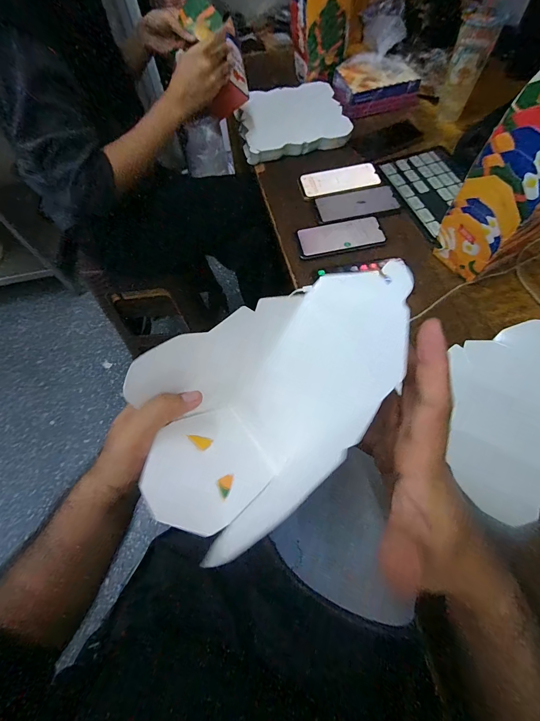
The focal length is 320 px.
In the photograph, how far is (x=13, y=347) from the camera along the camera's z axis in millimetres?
1451

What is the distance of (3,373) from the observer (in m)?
1.412

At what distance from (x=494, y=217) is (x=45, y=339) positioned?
1.707 m

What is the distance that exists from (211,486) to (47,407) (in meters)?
1.422

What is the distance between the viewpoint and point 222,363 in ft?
0.906

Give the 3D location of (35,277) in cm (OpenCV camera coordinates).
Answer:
(-108.5, -38.5, 146.1)

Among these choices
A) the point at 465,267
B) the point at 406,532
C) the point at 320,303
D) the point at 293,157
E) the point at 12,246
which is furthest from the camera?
the point at 12,246

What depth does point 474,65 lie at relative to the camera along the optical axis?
0.647m

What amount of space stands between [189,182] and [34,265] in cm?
117.3

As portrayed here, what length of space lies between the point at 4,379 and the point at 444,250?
173.4 centimetres

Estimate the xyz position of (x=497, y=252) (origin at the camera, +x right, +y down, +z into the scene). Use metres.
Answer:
(0.333, -0.158, 0.463)

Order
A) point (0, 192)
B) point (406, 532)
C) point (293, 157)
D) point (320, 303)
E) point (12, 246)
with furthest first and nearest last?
point (12, 246) > point (0, 192) > point (293, 157) > point (320, 303) > point (406, 532)

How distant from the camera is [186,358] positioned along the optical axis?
0.258 meters

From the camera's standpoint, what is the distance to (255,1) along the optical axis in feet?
4.613

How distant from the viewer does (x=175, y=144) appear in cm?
145.7

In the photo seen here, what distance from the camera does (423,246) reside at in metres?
0.589

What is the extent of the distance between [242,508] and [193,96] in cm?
66.4

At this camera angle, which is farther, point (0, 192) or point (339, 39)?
point (0, 192)

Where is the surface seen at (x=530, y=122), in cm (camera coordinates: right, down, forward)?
(28.6, -26.1, 34.7)

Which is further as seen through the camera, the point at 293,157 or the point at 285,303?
the point at 293,157

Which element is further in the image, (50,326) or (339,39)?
(50,326)

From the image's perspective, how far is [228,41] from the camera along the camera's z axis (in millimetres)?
577

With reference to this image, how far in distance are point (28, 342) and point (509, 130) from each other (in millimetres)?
1789
